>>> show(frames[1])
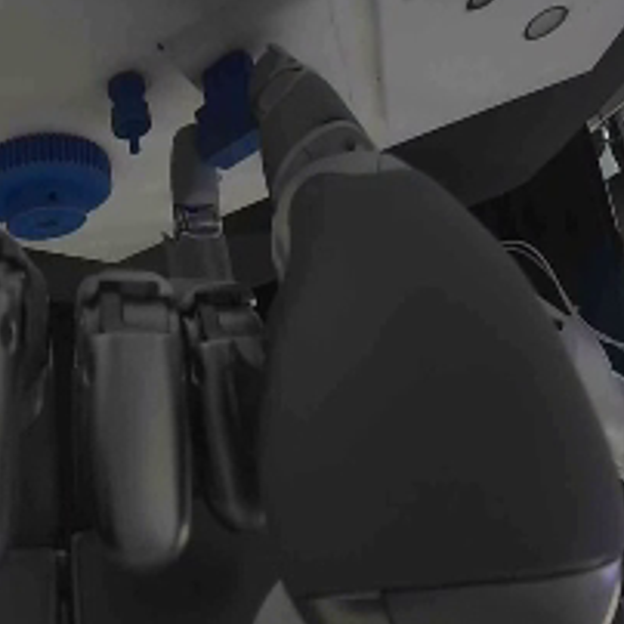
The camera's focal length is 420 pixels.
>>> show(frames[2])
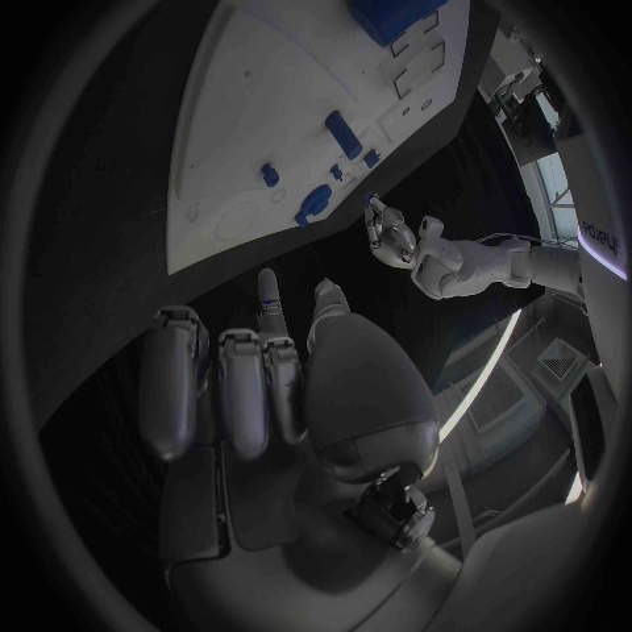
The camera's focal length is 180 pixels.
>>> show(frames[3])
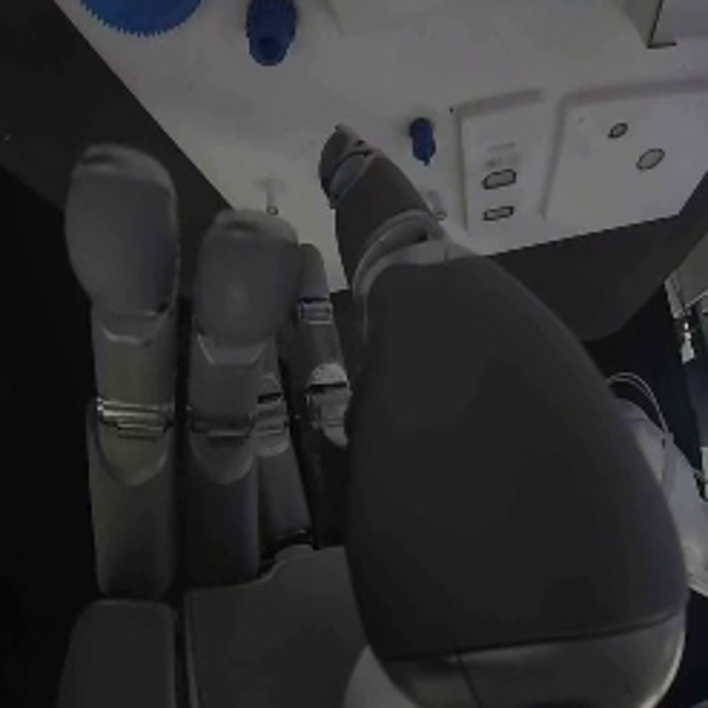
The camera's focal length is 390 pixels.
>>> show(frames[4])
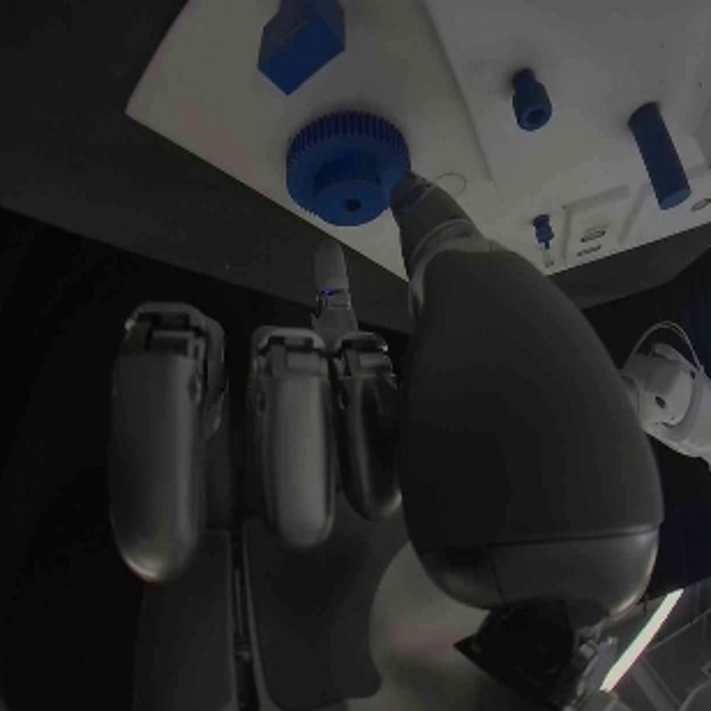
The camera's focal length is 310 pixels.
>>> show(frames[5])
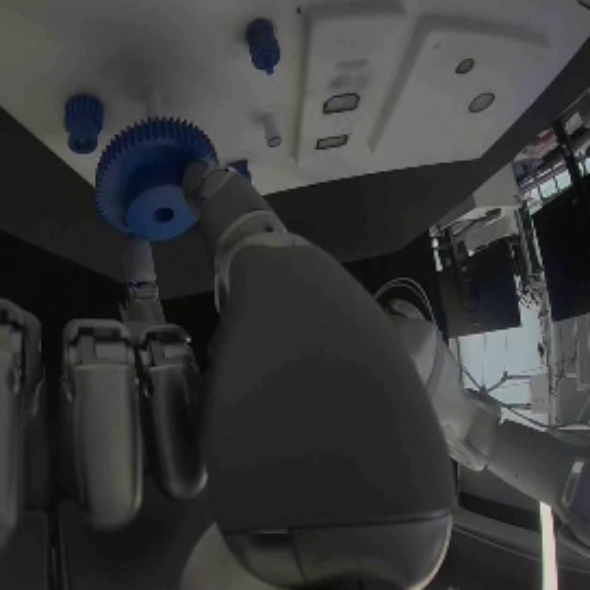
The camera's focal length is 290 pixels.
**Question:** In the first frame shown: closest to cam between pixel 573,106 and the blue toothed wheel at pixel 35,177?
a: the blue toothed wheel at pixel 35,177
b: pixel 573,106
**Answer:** a

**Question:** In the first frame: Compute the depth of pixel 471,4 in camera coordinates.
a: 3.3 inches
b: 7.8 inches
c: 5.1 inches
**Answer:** c

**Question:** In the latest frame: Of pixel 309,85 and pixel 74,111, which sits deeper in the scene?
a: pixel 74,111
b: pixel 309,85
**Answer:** b

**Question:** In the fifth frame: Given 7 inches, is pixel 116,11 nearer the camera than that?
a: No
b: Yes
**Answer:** b

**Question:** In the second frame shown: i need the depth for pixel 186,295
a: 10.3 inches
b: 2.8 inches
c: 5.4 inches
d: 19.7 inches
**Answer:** a

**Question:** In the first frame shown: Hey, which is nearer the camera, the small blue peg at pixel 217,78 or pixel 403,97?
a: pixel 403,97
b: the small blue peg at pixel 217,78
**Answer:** b

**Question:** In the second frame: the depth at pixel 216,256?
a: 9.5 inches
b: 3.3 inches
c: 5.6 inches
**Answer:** a

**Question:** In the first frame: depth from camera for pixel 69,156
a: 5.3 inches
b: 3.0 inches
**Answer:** a

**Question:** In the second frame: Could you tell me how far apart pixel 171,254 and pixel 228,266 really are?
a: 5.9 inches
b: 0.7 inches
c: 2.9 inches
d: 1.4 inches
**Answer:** a

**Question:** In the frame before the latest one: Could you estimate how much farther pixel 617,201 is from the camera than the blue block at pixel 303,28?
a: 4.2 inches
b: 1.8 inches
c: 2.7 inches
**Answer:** a

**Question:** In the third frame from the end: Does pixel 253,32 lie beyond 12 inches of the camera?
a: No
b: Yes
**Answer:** a

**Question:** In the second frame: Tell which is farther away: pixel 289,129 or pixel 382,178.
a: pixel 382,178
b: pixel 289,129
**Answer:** a

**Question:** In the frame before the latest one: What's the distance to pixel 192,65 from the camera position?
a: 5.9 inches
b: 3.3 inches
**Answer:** b

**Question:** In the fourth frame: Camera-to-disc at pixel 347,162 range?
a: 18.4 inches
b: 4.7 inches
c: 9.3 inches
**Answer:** b

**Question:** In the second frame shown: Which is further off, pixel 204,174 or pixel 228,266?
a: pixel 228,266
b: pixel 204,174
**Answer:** a

